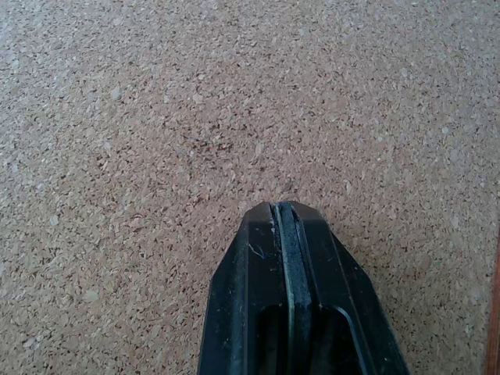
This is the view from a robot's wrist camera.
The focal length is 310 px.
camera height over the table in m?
Approximately 0.104 m.

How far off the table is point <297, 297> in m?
Approximately 0.039 m.

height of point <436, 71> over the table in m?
Approximately 0.000 m.

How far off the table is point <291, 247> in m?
Approximately 0.031 m.

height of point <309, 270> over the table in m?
Approximately 0.037 m.

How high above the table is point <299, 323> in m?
Approximately 0.038 m.

